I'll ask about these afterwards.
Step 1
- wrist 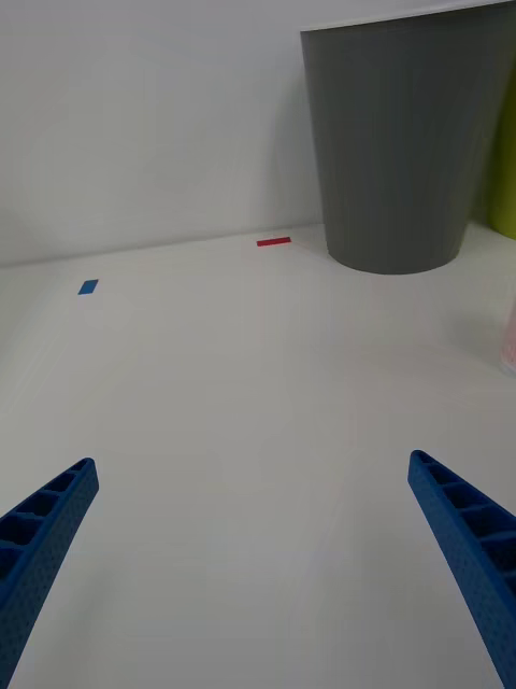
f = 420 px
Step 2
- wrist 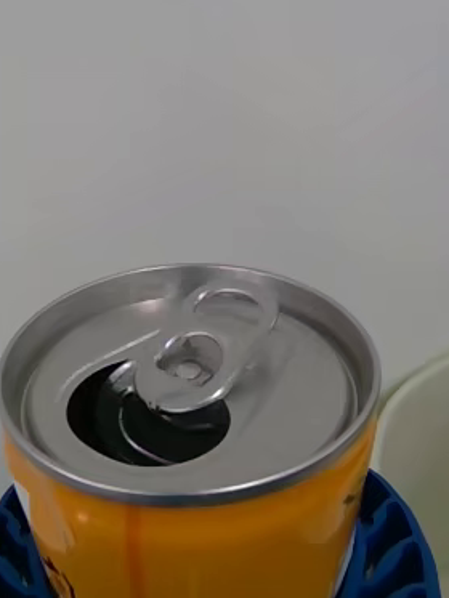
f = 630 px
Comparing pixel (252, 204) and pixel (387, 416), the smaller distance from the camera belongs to pixel (252, 204).
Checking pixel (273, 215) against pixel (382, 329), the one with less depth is pixel (273, 215).
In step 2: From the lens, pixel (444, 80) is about 296mm away.
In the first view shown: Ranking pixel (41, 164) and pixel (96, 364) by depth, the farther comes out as pixel (41, 164).
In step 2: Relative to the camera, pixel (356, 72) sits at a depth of 271mm.
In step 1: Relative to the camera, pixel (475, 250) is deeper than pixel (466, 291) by 67mm.
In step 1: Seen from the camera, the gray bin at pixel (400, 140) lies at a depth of 373mm.
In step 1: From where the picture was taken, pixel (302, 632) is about 189mm away.
